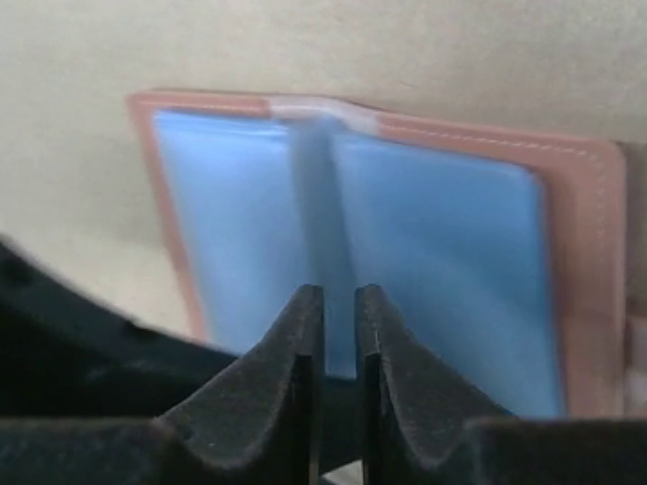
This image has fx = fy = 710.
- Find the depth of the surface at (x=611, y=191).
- approx. 13.8 centimeters
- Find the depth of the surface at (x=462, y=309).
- approx. 17.9 centimeters
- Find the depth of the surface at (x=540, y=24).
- approx. 14.2 centimeters
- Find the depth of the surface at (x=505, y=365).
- approx. 17.6 centimeters
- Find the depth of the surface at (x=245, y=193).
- approx. 20.3 centimeters
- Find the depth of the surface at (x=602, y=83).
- approx. 14.0 centimeters
